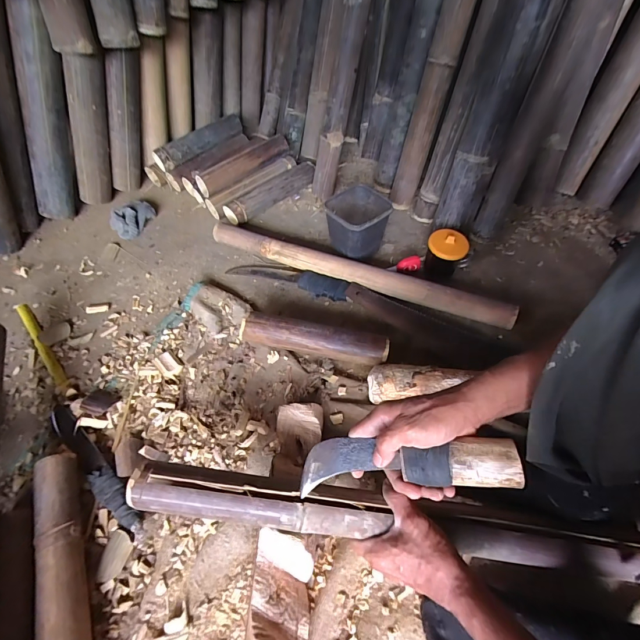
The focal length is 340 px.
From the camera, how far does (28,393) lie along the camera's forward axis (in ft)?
1.98

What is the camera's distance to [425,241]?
2.610ft

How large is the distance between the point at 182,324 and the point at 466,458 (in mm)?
554

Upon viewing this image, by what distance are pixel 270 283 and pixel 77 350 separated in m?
0.40

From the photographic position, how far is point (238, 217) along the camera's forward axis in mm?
815

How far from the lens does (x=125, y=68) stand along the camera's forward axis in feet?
2.51

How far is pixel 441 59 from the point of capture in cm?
66.8

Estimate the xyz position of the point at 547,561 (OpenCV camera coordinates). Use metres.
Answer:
(0.268, 0.284, 0.399)

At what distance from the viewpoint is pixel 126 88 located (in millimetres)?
790

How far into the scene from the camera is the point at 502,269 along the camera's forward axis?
745 mm

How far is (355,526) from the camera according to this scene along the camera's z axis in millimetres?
402

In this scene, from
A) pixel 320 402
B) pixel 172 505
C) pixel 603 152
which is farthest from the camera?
pixel 603 152

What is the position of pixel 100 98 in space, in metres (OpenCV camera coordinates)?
(-0.503, -0.509, 0.777)

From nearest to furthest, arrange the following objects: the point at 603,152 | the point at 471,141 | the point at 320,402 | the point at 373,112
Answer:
the point at 320,402
the point at 471,141
the point at 603,152
the point at 373,112

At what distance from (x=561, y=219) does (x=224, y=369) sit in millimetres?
862

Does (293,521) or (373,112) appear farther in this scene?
(373,112)

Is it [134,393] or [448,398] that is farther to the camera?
[134,393]

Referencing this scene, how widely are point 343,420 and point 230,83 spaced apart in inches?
39.52

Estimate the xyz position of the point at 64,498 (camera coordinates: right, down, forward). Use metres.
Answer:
(-0.345, 0.241, 0.458)

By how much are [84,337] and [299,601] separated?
60.0 cm

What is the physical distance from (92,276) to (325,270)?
1.744ft

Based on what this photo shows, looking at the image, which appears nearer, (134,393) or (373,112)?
(134,393)

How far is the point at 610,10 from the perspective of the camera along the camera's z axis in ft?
2.15
